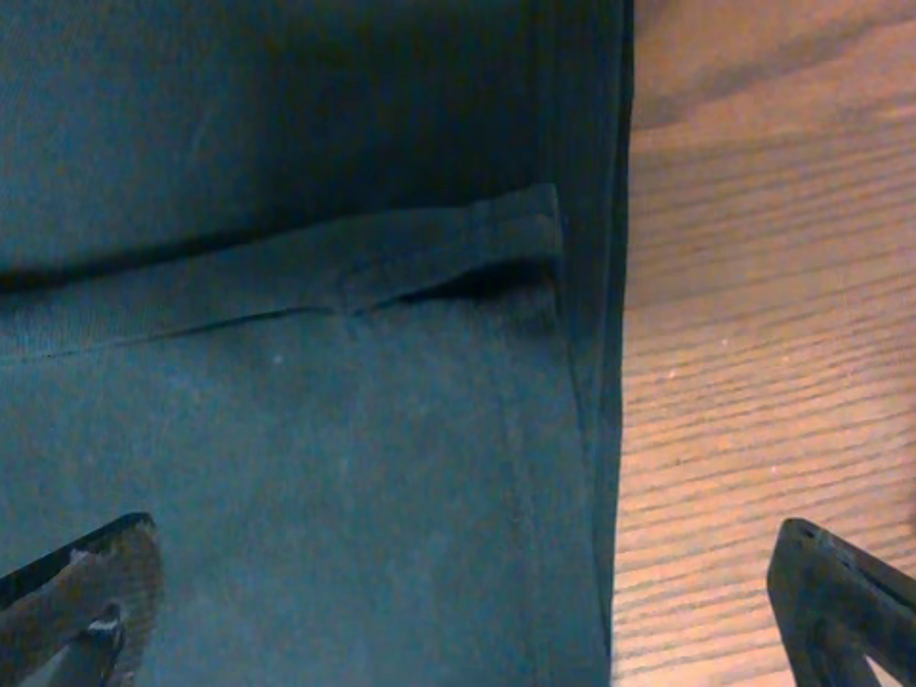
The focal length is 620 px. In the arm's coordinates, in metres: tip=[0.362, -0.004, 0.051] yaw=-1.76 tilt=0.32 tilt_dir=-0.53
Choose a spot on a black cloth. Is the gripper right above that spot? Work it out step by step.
Black cloth: at (102, 140)
Where the gripper would land: (437, 449)
Gap right in the image ≈ -0.075 m
Gap up in the image ≈ 0.073 m
Image right, in the arm's axes = (cos(yaw), sin(yaw)) = (cos(-1.76), sin(-1.76)) = (-0.188, -0.982)
Image up, in the arm's axes = (-sin(yaw), cos(yaw)) = (0.982, -0.188)
Move = gap right × image right + gap up × image up = -0.075 × (-0.188, -0.982) + 0.073 × (0.982, -0.188) = (0.086, 0.060) m
Goal = tip + move = (0.362, -0.004) + (0.086, 0.060) = (0.448, 0.056) m
Length of the move = √(0.086² + 0.060²) = 0.105 m
Lined up (within 0.02 m)? 0.105 ≥ 0.02, so no
